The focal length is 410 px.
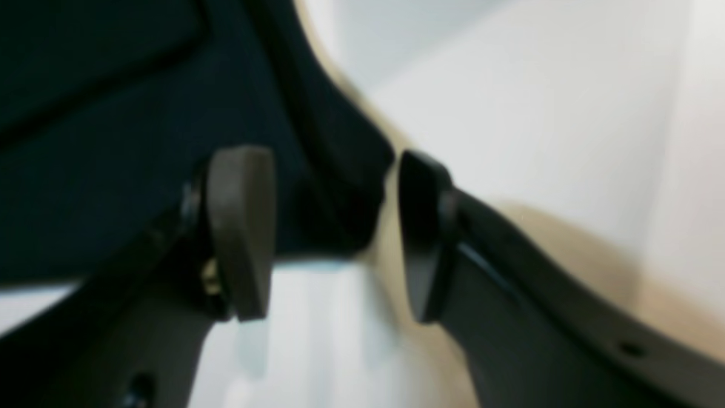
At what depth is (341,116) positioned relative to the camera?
15.3 cm

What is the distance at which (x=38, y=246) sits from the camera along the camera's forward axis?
15.1 cm

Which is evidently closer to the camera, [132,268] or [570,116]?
[132,268]

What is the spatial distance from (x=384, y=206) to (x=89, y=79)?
13.0 centimetres

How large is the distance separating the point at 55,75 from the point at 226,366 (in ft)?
0.449

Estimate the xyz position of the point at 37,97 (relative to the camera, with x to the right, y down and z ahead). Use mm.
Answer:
(-134, -44, 157)

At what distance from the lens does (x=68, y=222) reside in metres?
0.152

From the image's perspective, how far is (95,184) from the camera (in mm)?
154

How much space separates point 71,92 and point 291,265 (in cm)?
11.6

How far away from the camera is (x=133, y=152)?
0.511 feet

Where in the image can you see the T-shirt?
(7, 127)

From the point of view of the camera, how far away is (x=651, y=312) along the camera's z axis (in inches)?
5.72

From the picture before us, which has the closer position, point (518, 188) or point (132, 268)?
point (132, 268)

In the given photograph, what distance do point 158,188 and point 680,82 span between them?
0.656 feet

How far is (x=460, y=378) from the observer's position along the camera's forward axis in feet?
0.467

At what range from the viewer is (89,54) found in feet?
0.523

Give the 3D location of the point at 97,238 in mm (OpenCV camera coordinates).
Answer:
(-103, 13, 151)
